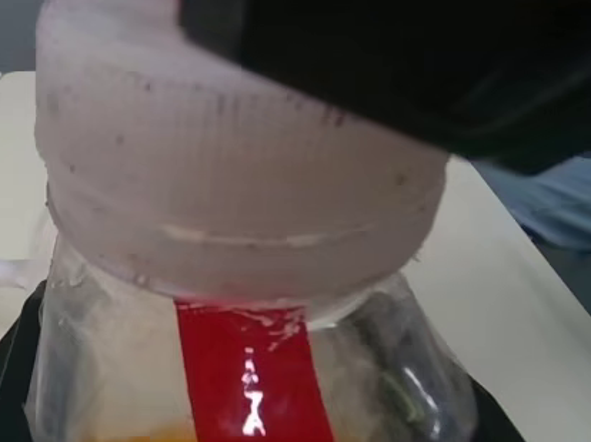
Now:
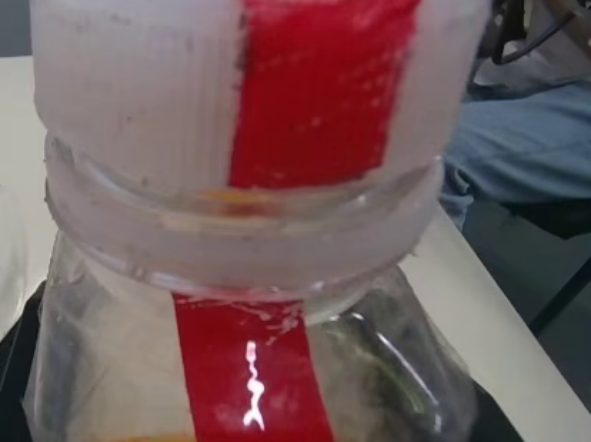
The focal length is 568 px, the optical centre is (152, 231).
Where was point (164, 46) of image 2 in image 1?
moved
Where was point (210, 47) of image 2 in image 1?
moved
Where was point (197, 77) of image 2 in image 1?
moved
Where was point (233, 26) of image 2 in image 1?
moved
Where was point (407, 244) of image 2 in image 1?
on the gripper
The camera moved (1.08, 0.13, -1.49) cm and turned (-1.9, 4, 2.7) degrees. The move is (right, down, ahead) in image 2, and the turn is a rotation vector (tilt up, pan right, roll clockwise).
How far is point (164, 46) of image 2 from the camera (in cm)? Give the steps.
Match in image 1: it moved, so can't triangulate
Estimated depth: about 6.4 cm
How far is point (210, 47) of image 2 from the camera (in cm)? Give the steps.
Match in image 1: it moved, so can't triangulate
Estimated depth: about 6.4 cm
